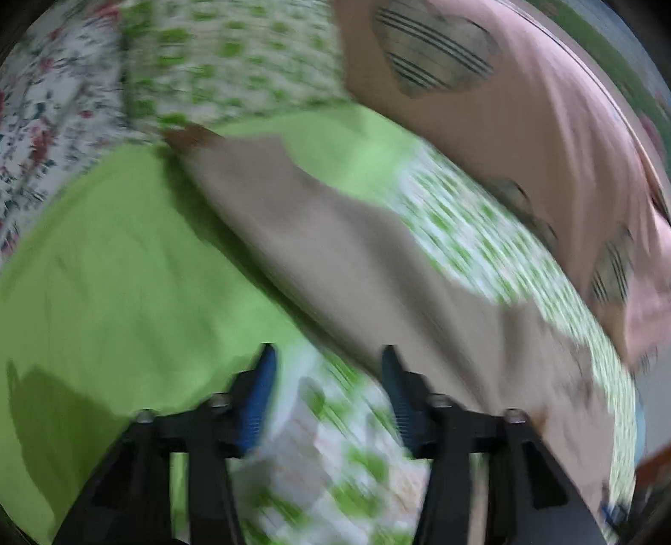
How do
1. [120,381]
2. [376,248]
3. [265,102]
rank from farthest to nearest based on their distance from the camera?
[265,102]
[376,248]
[120,381]

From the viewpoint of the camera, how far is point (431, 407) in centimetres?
7.4

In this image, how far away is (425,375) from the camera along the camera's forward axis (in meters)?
0.17

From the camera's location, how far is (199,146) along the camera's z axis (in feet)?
0.56

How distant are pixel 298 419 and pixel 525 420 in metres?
0.11

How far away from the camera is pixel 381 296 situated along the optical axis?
0.20 metres

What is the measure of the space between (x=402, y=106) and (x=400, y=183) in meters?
0.20

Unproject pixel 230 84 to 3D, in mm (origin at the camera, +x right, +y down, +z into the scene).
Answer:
(-121, -224, 234)

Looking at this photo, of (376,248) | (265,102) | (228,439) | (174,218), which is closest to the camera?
(228,439)

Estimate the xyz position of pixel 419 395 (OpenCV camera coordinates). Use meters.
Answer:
(0.030, 0.043, 0.082)

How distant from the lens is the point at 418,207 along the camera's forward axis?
0.967 feet

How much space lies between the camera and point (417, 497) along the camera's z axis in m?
0.12

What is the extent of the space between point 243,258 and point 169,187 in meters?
0.10

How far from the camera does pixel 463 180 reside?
0.39 metres

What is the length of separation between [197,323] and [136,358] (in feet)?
0.14

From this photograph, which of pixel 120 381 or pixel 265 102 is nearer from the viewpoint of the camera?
pixel 120 381

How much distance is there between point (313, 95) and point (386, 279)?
0.32m

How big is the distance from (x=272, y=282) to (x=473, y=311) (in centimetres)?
20.5

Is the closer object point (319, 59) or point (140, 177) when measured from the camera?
point (140, 177)

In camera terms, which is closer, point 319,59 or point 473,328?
point 473,328

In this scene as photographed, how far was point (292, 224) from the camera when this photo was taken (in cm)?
20.1

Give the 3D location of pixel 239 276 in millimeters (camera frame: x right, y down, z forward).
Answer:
(-64, 2, 168)

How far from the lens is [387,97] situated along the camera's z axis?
382 millimetres
